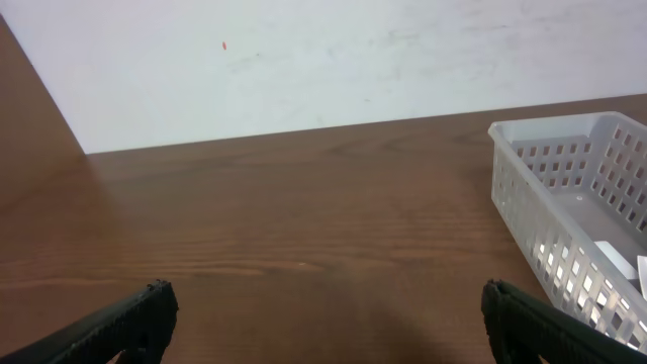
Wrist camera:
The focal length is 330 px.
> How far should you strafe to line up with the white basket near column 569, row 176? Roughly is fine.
right: 269 mm
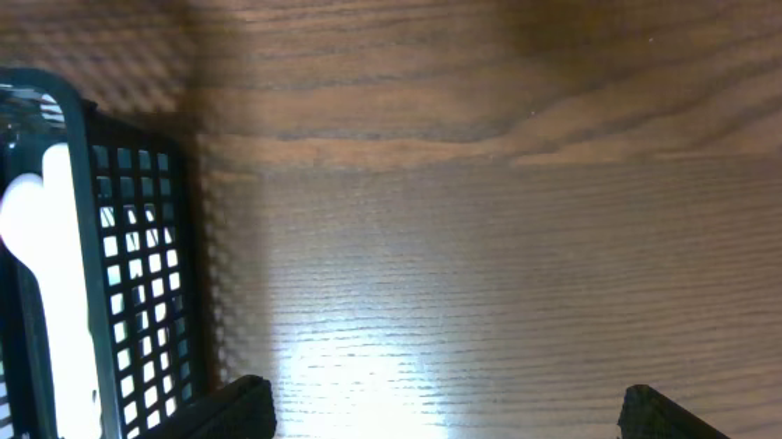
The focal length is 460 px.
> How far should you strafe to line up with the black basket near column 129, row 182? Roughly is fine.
left: 138 mm
